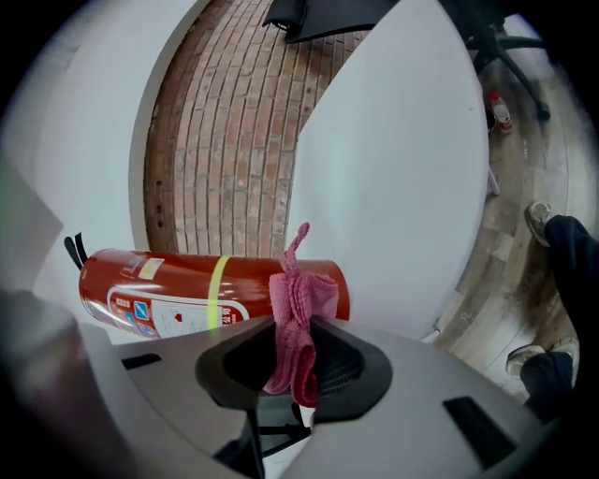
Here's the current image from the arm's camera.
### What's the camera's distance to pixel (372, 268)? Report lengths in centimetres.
12.6 cm

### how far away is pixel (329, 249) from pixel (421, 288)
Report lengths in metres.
0.149 m

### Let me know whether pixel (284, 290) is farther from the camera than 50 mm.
yep

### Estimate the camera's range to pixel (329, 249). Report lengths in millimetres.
218 mm

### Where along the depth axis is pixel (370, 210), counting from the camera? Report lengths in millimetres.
131 mm

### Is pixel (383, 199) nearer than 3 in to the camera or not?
nope

